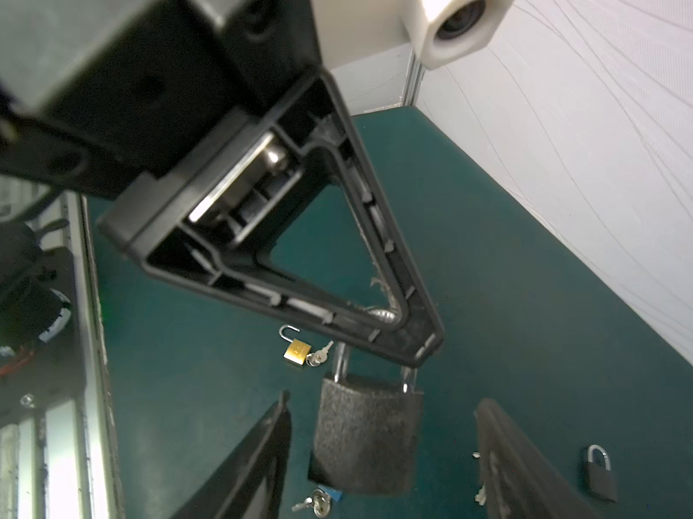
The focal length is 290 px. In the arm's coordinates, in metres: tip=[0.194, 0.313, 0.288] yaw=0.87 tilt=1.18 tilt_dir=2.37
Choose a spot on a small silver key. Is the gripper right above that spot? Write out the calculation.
Small silver key: at (312, 359)
Where the gripper would land: (381, 416)
Offset right in the image ~ -0.035 m
Offset up in the image ~ 0.116 m
Image right, in the arm's axes = (cos(yaw), sin(yaw)) = (cos(0.87), sin(0.87)) = (0.645, 0.764)
Image up, in the arm's axes = (-sin(yaw), cos(yaw)) = (-0.764, 0.645)
Move = offset right * image right + offset up * image up = -0.035 * (0.645, 0.764) + 0.116 * (-0.764, 0.645) = (-0.111, 0.048) m
New position = tip + move = (0.194, 0.313) + (-0.111, 0.048) = (0.083, 0.361) m
Length of the move = sqrt((-0.111)**2 + 0.048**2) = 0.121 m
Lined up (within 0.02 m)? 0.121 >= 0.02, so no
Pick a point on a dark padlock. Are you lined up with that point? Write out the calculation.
Dark padlock: at (601, 480)
Where the gripper would land: (381, 416)
Offset right in the image ~ 0.308 m
Offset up in the image ~ 0.005 m (measured parallel to the ground, though from here the point appears below the landing spot)
Image right, in the arm's axes = (cos(yaw), sin(yaw)) = (cos(0.87), sin(0.87)) = (0.645, 0.764)
Image up, in the arm's axes = (-sin(yaw), cos(yaw)) = (-0.764, 0.645)
Move = offset right * image right + offset up * image up = 0.308 * (0.645, 0.764) + 0.005 * (-0.764, 0.645) = (0.195, 0.239) m
New position = tip + move = (0.194, 0.313) + (0.195, 0.239) = (0.389, 0.552) m
Length of the move = sqrt(0.195**2 + 0.239**2) = 0.308 m
Lined up (within 0.02 m)? 0.308 >= 0.02, so no
